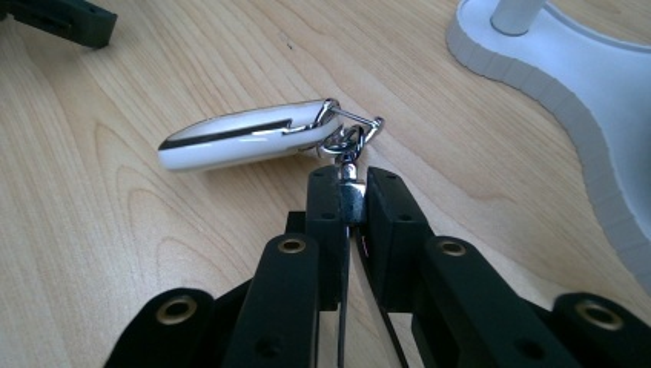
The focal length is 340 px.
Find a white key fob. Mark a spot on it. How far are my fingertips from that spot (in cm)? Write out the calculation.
Where the fingertips would meet: pixel (351, 203), depth ≈ 11.2 cm
White key fob: pixel (258, 134), depth ≈ 13.1 cm
Forward = object depth − fingertip depth = 13.1 − 11.2 = 1.9 cm
Right of the fingertips ≈ -3.5 cm
Down from the fingertips ≈ -2.6 cm
Distance = √(forward² + right² + down²) = √(1.9² + (-3.5)² + (-2.6)²) = 4.8 cm
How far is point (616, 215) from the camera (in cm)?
13.2
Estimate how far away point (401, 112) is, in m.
0.167
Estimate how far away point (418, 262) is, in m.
0.076
